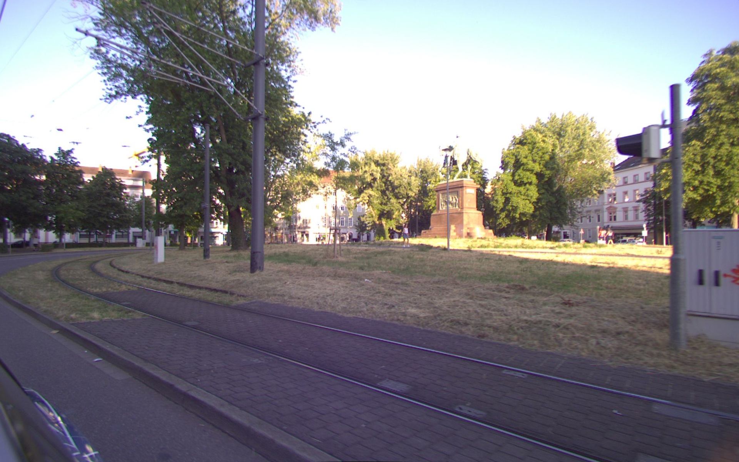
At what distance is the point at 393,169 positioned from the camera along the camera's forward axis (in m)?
73.3

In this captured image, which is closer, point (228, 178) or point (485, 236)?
point (228, 178)

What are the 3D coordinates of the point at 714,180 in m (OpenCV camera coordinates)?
(27.18, -3.72, 29.70)

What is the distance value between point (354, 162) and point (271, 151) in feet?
39.4

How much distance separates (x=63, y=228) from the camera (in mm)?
49006

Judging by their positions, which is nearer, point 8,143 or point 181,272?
point 181,272

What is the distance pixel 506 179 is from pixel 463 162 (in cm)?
1517

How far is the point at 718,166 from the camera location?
2912 cm

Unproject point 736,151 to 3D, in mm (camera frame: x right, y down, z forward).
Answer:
(27564, -5608, 28360)

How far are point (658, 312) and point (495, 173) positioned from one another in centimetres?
4928

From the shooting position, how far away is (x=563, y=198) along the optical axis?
168 feet

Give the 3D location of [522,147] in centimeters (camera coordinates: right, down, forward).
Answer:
(2156, -1082, 5207)

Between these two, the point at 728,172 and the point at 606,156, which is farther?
the point at 606,156

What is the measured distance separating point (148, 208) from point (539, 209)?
6077 cm

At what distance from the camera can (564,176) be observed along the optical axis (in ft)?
178

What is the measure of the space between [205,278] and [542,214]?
4665 centimetres

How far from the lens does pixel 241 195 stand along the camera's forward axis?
2528 centimetres

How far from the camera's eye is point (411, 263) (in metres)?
15.5

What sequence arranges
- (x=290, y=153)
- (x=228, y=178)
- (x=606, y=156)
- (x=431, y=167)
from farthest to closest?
(x=431, y=167)
(x=606, y=156)
(x=290, y=153)
(x=228, y=178)

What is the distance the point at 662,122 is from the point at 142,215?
2789 inches

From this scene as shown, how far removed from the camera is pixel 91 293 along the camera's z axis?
10743 millimetres

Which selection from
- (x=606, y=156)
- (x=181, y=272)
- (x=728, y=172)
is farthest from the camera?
(x=606, y=156)

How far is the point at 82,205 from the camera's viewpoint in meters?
50.2
